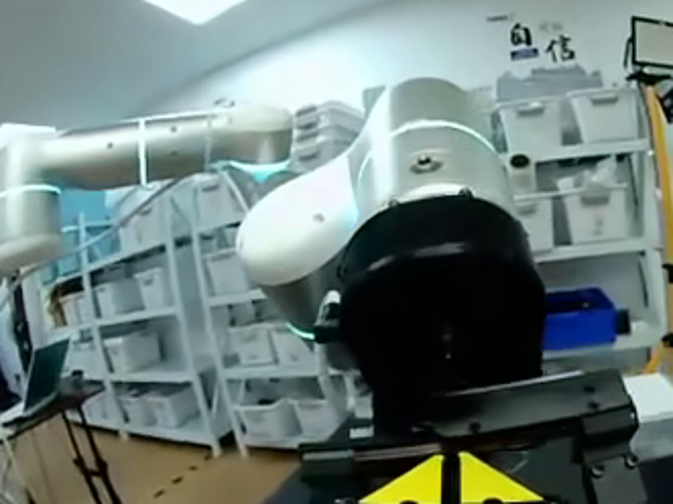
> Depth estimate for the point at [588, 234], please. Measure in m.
Approximately 1.516 metres.
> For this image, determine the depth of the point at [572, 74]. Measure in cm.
Maybe 193.8 centimetres.
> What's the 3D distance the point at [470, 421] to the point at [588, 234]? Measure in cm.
That's roughly 168.5 centimetres.
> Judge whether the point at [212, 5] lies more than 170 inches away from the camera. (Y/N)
N
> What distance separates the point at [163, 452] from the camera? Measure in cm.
It's roughly 268.2 centimetres from the lens.
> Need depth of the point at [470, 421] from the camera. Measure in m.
I'd estimate 0.137 metres.
